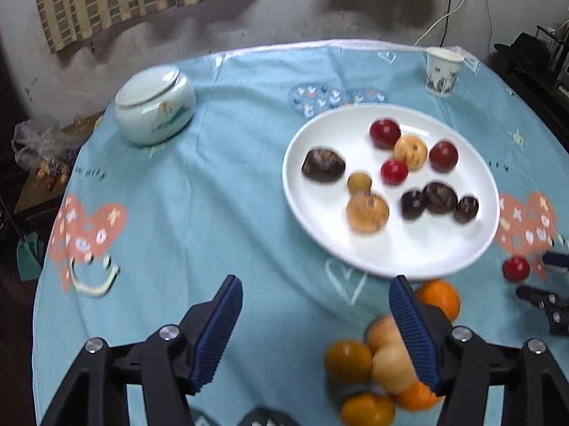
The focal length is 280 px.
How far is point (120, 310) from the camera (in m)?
0.22
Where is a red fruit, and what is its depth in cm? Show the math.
Location: (385, 132)
Endpoints: (385, 118), (385, 149)
Size in the image = 149 - 118 = 31 px
Real size ~ 3.9 cm
Depth = focal length * real size / size in the image = 280 * 3.9 / 31 = 35.2 cm
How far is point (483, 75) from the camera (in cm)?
50.2
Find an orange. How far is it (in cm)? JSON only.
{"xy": [438, 292], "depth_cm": 20.8}
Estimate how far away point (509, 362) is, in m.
0.06
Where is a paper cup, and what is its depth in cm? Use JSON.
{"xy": [443, 62], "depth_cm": 39.0}
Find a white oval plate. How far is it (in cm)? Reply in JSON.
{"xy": [427, 247], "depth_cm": 26.6}
